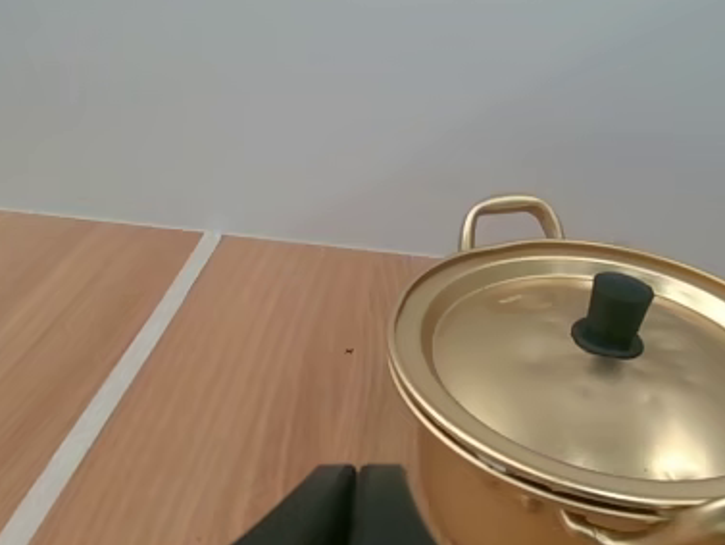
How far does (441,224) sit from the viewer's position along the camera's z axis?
1.588 ft

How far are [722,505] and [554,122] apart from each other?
29.5 cm

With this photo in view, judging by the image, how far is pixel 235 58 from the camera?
0.451 m

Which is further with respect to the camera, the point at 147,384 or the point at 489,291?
the point at 147,384

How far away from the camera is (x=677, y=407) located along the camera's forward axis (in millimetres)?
247

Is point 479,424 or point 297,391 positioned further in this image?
point 297,391

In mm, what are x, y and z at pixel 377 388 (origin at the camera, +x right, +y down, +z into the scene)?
(8, 58, 370)

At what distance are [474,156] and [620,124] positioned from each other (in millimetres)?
89

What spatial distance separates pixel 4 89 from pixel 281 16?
0.179 metres

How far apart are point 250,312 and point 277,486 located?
13.6 centimetres

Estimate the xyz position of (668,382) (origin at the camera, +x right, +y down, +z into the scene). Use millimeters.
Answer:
(110, 39, 257)

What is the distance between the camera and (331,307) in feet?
1.431

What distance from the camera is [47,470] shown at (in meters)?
0.314

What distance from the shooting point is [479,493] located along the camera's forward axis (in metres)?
0.245

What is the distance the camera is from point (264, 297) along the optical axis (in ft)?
1.448

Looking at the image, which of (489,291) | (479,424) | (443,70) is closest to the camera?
(479,424)

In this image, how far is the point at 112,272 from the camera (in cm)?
45.7

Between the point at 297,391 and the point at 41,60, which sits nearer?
the point at 297,391

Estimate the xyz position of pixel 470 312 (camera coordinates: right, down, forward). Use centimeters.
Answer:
(4.4, 1.7, 30.2)

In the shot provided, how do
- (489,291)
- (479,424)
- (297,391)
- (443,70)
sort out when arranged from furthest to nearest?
1. (443,70)
2. (297,391)
3. (489,291)
4. (479,424)

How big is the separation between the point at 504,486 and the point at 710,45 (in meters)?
0.304

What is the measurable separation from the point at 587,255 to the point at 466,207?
0.459ft

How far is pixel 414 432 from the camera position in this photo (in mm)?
343
